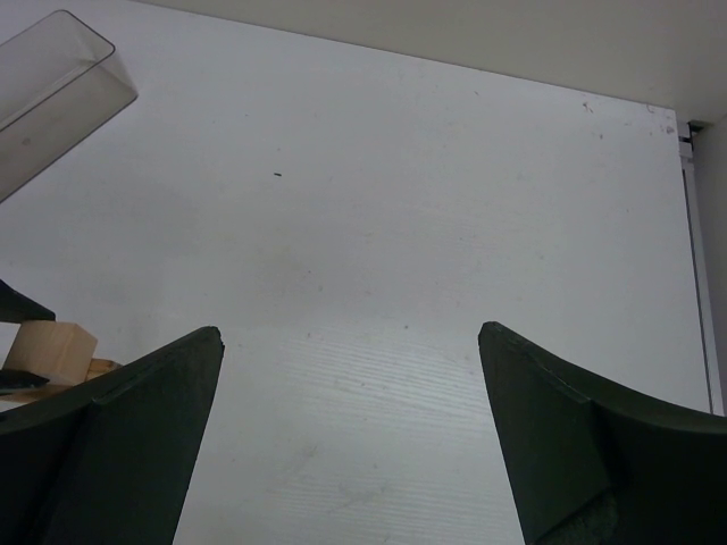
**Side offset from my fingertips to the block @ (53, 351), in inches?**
About 6.5 inches left, I think.

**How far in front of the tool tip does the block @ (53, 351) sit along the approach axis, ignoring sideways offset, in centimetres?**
Approximately 4.5 centimetres.

